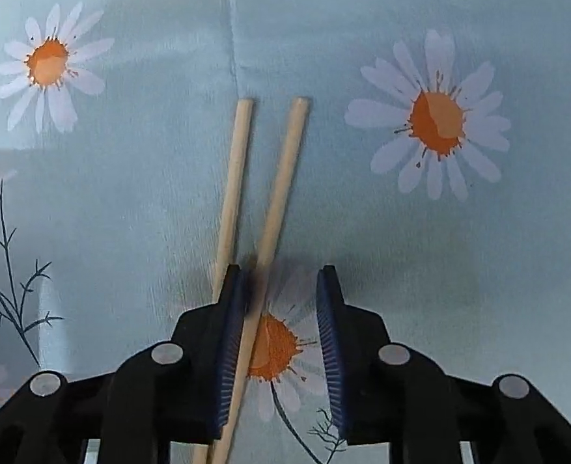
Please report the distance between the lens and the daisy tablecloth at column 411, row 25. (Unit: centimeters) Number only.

13.0

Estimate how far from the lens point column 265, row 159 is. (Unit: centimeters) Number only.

13.1

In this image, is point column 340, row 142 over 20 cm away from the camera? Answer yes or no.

No

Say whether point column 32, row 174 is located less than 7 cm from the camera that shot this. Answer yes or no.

No

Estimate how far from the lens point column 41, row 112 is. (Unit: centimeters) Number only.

12.7

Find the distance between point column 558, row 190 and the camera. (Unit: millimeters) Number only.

135

